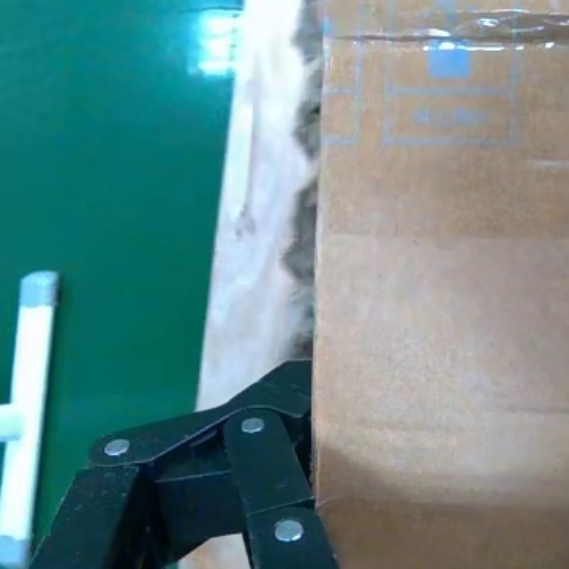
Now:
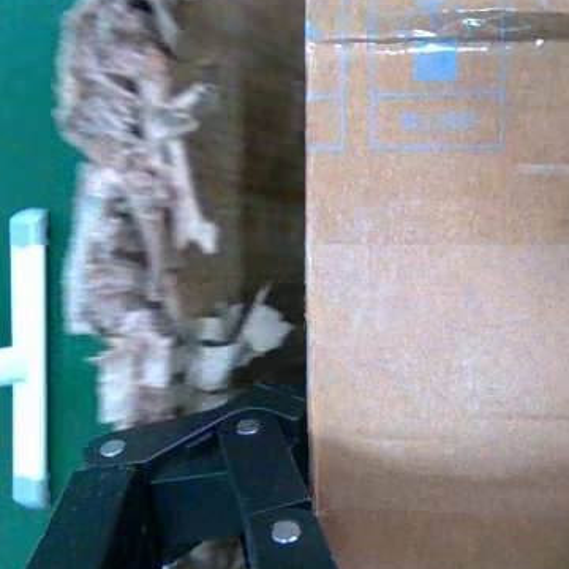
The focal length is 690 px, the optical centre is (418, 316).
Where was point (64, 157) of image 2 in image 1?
[90, 229]
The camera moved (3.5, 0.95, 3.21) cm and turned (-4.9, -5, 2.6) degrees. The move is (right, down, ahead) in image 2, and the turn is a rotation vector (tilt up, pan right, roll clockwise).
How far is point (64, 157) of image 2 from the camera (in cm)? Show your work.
In image 1: (90, 229)
Lens distortion: small
Corrected for the turn = (90, 229) rotated by (4.9, 5, -2.6) degrees = (152, 186)
Disparity in x = 152 - 64 = 88 px
Pixels from centre = 152 - 418 = -266 px
Depth = (focal length * move right - pixels from centre * move ahead) / disparity = (690 * 3.5 - (-266) * 3.21) / 88 = (2415 - (-853.86)) / 88 = 3268.86 / 88 = 37.1 cm
